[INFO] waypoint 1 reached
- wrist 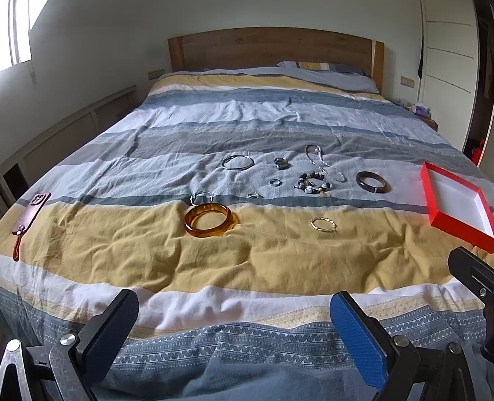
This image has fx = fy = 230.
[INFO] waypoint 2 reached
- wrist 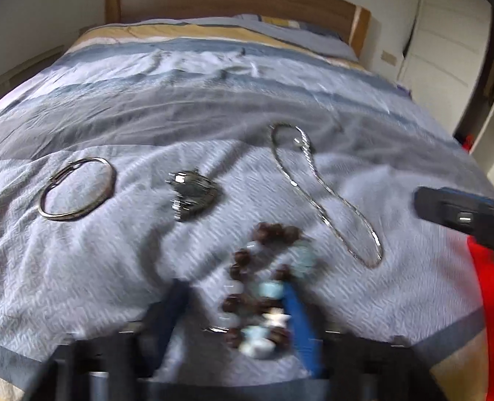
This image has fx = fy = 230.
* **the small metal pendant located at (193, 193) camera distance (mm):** 146
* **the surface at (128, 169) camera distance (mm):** 156
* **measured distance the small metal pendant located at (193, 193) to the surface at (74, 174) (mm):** 108
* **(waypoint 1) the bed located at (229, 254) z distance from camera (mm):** 294
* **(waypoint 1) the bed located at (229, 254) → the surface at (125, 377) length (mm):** 205
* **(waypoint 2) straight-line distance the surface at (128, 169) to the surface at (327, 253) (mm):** 154
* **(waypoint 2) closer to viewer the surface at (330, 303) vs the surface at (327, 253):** surface at (330, 303)
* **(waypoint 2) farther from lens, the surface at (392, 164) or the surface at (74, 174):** surface at (392, 164)
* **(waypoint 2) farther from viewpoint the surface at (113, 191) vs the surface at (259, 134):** surface at (259, 134)
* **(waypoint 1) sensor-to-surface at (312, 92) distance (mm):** 1211
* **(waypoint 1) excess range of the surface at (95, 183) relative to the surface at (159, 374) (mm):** 287
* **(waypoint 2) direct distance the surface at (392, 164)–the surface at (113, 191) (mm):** 293
